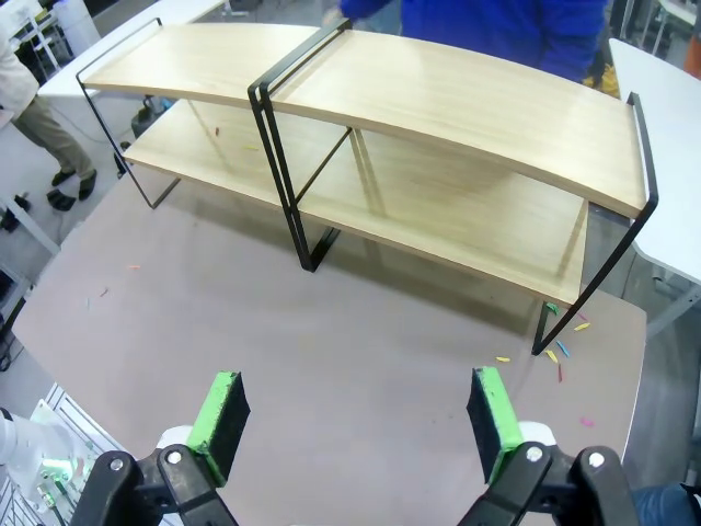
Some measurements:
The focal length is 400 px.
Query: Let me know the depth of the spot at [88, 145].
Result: 227.6 cm
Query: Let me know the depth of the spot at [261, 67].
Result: 44.5 cm
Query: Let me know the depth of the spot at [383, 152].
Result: 60.5 cm
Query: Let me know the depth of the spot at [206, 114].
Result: 70.3 cm
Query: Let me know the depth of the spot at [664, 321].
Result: 84.9 cm
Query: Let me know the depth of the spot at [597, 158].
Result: 32.6 cm
